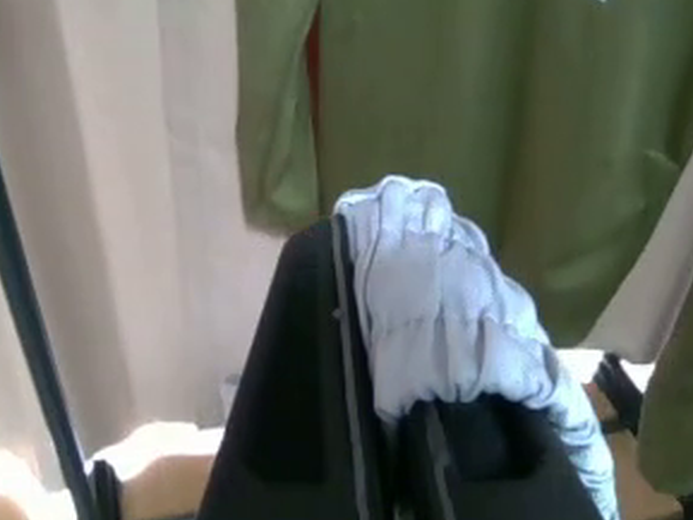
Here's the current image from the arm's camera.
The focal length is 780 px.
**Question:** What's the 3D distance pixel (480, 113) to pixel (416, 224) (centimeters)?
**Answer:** 52.2 cm

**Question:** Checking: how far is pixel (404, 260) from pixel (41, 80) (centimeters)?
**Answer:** 67.7 cm

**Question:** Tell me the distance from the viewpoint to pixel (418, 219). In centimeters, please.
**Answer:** 11.6 cm

